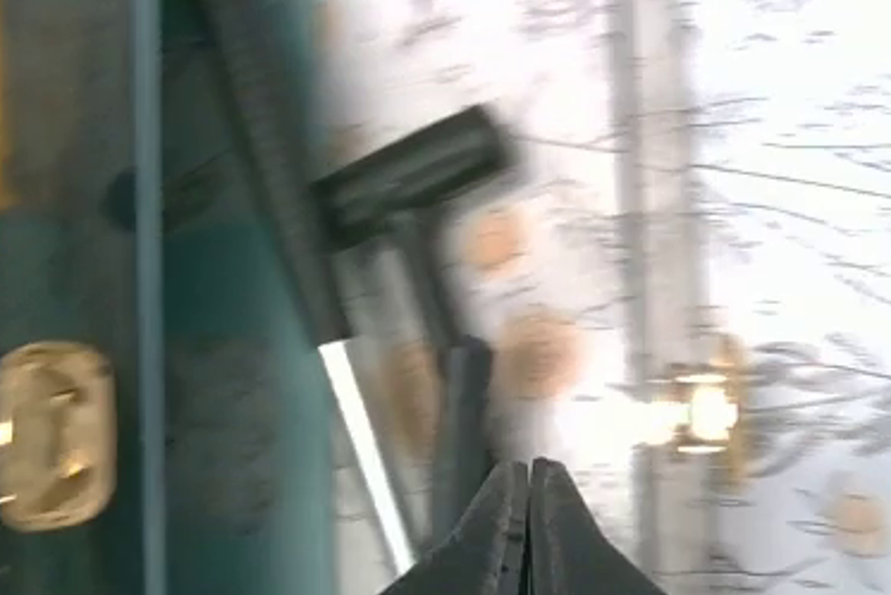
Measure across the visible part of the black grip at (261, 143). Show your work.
Real size ≈ 1.8 cm
Opposite edges: (238, 151), (295, 134)
Size in the image = √((295 − 238)² + (151 − 134)²) = 59 px
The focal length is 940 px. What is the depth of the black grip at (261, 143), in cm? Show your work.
Distance from the camera = focal length × real size ÷ size in the image = 940 × 1.8 ÷ 59 = 28.7 cm
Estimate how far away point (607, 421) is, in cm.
28.1
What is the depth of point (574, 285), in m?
0.287
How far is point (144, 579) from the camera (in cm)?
23.6
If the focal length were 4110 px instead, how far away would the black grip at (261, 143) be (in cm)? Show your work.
Distance from the camera = focal length × real size ÷ size in the image = 4110 × 1.8 ÷ 59 = 125.4 cm
